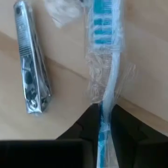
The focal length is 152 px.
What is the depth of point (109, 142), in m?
0.107
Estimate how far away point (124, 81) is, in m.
0.104
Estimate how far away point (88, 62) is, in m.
0.106
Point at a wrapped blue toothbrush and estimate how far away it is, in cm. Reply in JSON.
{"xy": [103, 56], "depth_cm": 10.1}
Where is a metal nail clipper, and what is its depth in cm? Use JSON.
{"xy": [31, 65], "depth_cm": 10.7}
